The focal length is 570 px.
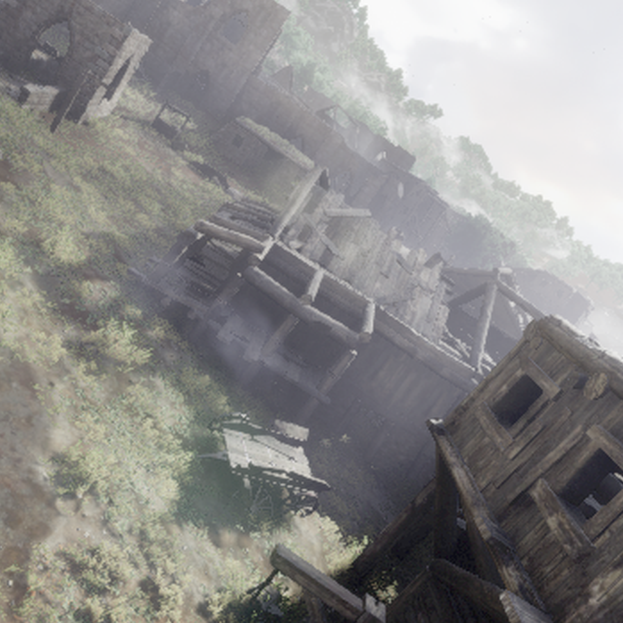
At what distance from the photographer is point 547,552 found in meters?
8.18

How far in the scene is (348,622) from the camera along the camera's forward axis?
7.40m

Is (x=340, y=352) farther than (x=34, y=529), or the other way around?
(x=340, y=352)

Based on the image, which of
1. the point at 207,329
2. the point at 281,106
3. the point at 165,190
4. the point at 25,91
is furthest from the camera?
the point at 281,106

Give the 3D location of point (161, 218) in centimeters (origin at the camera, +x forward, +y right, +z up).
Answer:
(2694, -734, 459)

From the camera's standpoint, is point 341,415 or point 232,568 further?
point 341,415

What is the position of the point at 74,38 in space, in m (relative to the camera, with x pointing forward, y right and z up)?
(27.34, -12.24, 14.08)

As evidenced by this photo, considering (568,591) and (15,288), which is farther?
(15,288)

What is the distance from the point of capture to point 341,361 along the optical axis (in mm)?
19600

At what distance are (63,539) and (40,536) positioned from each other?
45cm

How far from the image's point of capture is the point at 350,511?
18.9 metres

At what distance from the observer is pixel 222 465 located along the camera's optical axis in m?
15.4

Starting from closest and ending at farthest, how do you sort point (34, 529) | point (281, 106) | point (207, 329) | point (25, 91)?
point (34, 529), point (207, 329), point (25, 91), point (281, 106)

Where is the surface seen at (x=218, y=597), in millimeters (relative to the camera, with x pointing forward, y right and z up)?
(12180, -1956, -5765)

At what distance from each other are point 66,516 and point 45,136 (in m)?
18.5

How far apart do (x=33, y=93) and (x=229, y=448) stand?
1925cm

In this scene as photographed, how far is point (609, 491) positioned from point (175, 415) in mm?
11114

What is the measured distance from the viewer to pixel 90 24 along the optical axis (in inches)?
1072

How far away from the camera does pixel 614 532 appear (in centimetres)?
753

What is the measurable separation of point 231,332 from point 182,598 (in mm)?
8864

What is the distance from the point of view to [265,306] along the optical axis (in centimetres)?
2161

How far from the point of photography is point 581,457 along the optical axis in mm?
8561

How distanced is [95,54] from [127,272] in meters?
15.4
